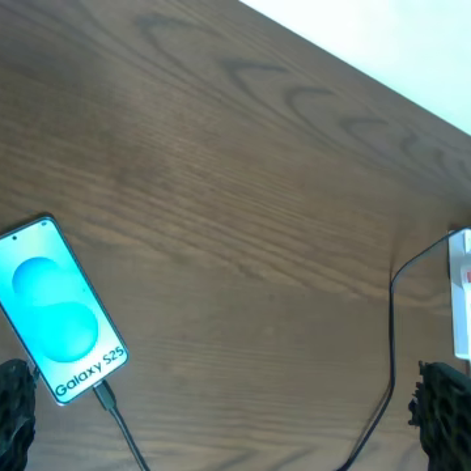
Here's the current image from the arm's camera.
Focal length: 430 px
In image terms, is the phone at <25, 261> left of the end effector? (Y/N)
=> Y
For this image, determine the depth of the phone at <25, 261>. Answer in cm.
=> 34.7 centimeters
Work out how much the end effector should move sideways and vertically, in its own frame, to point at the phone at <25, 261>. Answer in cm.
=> 16.3 centimeters left, 9.9 centimeters down
